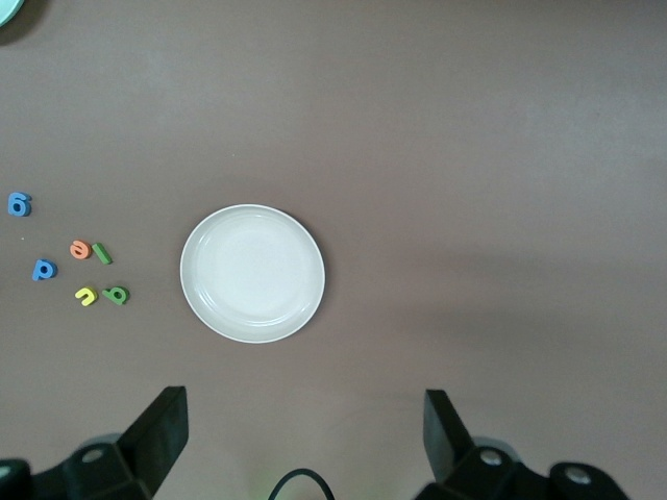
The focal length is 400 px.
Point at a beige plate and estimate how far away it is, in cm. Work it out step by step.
Position in the image: (252, 272)
Edge pixels: (179, 273), (325, 273)
Span in pixels = 325 - 179 = 146 px
True span ≈ 20.1 cm
Depth = focal length · true span / span in pixels = 400 · 20.1 / 146 = 55.1 cm
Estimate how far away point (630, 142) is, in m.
0.528
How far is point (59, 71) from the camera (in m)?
0.516
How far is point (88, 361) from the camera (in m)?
0.616
